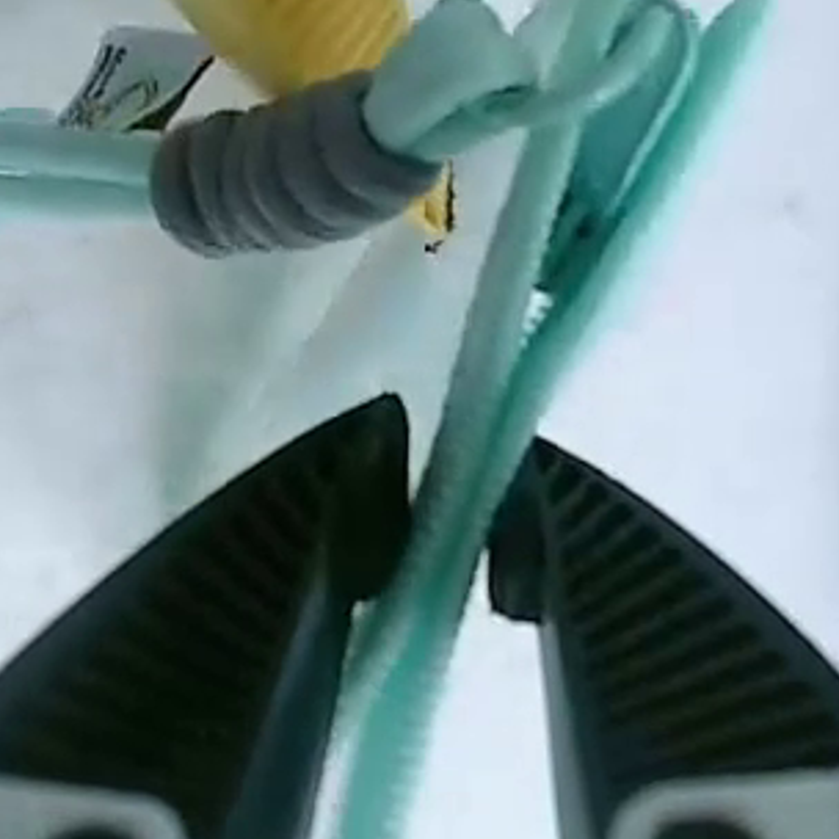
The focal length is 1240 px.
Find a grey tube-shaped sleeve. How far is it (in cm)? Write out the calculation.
Pixel: (288, 172)
Edges: (272, 103), (313, 243)
Span in pixels = √((313 − 272)² + (243 − 103)²) = 146 px
Real span ≈ 1.5 cm
Distance from the camera = focal length × real span ÷ span in pixels = 1240 × 1.5 ÷ 146 = 12.7 cm
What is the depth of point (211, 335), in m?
0.317
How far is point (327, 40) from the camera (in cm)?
13.6
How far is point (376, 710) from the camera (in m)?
0.128
